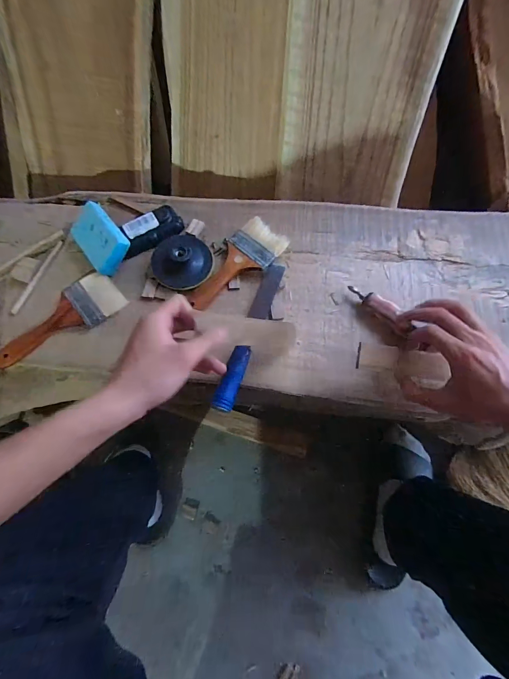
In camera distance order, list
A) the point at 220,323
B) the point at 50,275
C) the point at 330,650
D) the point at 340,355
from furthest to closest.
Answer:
1. the point at 330,650
2. the point at 50,275
3. the point at 340,355
4. the point at 220,323

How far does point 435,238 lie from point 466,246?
46 mm

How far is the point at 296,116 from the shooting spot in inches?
20.51

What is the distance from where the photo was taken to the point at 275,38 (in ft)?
1.63

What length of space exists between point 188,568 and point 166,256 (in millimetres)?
552

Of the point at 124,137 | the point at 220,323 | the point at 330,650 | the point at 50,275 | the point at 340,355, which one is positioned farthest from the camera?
the point at 124,137

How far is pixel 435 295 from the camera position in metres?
0.47

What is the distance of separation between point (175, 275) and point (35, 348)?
0.21m

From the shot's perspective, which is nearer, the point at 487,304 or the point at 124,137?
the point at 487,304

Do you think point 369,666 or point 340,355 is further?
point 369,666

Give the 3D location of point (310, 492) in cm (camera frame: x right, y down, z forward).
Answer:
(11.3, 30.7, 65.3)

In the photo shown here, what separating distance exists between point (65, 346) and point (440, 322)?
471mm

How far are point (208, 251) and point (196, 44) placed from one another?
14.30 inches

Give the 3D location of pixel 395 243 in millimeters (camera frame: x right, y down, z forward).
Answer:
(217, -147, 500)

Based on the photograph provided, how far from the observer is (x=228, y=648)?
0.55 meters

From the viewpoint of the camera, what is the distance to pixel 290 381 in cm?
43.2

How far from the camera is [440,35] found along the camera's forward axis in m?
0.45

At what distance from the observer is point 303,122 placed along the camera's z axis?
0.53 metres

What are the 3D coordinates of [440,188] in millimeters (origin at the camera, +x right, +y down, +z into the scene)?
(348, -284, 611)

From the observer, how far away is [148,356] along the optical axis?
0.937 ft

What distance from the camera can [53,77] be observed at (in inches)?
22.78

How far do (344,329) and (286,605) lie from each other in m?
0.50
